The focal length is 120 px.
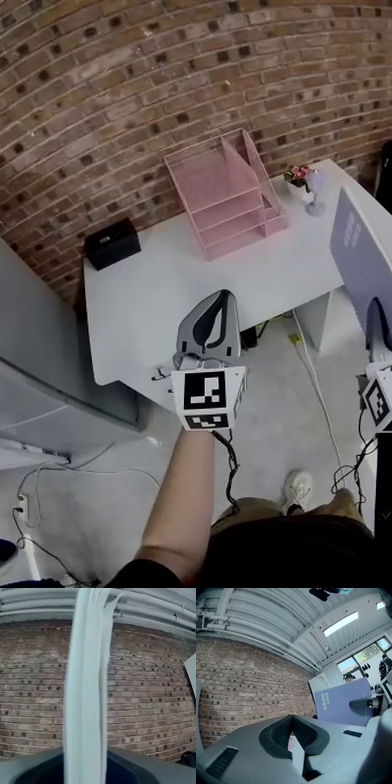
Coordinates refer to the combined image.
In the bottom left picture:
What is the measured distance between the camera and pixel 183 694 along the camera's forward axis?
1.23m

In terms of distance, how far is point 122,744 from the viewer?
91.6 centimetres

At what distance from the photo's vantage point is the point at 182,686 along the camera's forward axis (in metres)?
1.27

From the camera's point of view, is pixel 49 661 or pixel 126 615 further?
pixel 126 615

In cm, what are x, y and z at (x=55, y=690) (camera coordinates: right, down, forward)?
(-37.2, 3.8, 98.9)

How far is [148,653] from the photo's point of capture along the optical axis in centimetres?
135.3

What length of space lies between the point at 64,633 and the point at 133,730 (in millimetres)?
1249

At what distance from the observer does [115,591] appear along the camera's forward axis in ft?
3.45

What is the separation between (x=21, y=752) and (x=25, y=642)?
1121mm

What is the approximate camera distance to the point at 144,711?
3.488ft

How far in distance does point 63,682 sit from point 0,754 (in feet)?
2.79

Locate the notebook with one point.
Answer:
(86,706)

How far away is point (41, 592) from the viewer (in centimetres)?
97.6

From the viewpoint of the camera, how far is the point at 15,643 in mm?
1093

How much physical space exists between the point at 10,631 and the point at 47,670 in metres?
0.81

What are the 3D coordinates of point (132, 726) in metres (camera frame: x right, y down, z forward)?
(0.308, 0.358, 0.991)

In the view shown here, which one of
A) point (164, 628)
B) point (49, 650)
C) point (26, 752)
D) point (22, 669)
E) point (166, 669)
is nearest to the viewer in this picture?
point (26, 752)

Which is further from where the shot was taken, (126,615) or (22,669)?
(126,615)
